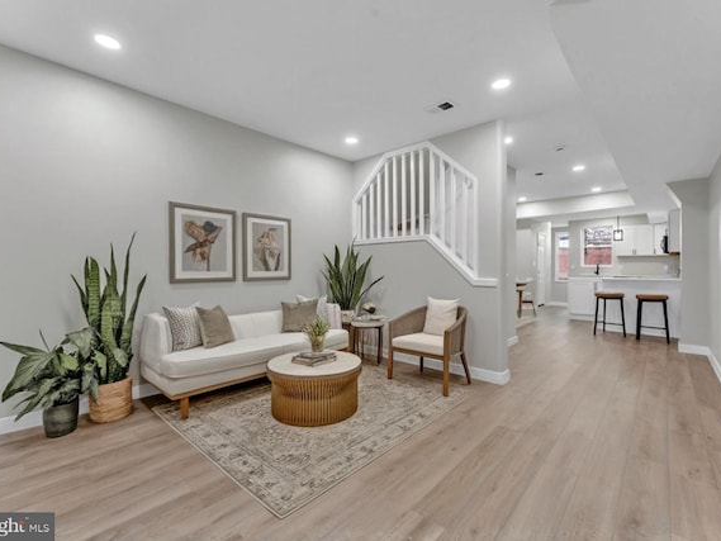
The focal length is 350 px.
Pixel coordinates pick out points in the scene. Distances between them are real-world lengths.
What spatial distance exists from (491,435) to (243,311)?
9.45ft

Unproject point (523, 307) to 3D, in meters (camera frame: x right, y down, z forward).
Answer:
(4.77, 1.07, 9.88)

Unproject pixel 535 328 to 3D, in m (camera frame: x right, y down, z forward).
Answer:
(3.53, 1.17, 6.83)

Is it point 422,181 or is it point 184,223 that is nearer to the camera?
point 184,223

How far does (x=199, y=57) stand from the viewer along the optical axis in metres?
2.77

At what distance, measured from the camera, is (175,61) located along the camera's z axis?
2.82 metres

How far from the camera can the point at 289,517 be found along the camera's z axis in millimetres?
1700

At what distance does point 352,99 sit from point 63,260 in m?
2.87

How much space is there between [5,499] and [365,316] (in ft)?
10.9

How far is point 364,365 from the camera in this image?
438cm

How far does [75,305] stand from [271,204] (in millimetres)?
2174

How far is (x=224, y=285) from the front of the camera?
12.9 feet

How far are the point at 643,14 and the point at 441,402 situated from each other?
2.95m

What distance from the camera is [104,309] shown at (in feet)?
9.26

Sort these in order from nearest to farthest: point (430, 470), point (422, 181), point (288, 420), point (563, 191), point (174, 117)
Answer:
point (430, 470)
point (288, 420)
point (174, 117)
point (422, 181)
point (563, 191)

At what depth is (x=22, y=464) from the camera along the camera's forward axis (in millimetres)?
2234

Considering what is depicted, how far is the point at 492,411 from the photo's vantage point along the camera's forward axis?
293 cm

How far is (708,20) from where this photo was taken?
1664mm

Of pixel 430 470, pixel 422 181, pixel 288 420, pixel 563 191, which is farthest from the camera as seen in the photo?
pixel 563 191

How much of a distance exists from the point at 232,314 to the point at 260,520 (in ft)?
8.35

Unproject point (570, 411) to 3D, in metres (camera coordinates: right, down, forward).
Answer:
(1.80, 1.20, 2.89)

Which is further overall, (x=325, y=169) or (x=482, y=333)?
(x=325, y=169)

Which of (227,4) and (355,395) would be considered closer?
(227,4)
